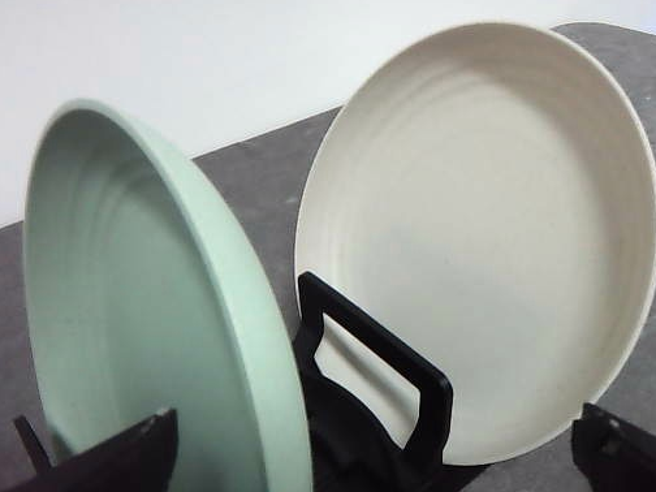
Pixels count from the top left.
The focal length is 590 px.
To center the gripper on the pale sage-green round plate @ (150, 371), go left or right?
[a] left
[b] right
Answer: a
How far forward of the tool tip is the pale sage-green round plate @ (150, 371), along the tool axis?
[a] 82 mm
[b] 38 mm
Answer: a
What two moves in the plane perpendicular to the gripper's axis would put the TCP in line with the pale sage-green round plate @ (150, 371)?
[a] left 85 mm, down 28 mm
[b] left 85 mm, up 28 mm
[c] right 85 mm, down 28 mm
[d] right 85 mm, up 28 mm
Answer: a
